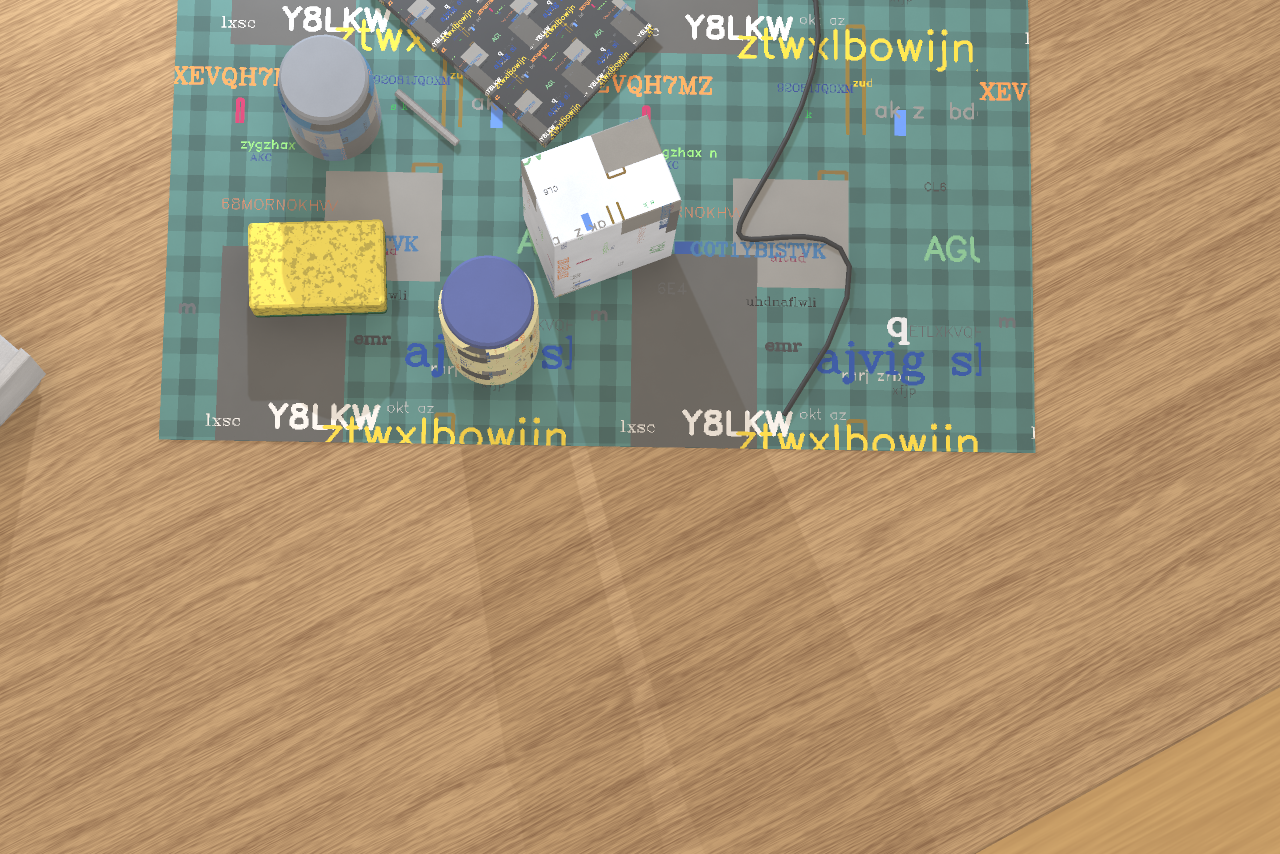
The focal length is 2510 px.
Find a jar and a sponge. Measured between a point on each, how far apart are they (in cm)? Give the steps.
Jar: at (329, 97), depth ~ 178.1 cm
Sponge: at (317, 268), depth ~ 183.1 cm
Offset in the image plane ~ 11.9 cm
Depth offset = 183.1 - 178.1 = 5.0 cm
Total distance = sqrt(offset in the image plane**2 + depth offset**2) = sqrt(11.9**2 + 5.0**2) = 12.9 cm
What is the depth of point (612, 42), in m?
1.893
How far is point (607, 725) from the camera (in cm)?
181.8
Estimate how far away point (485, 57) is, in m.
1.887
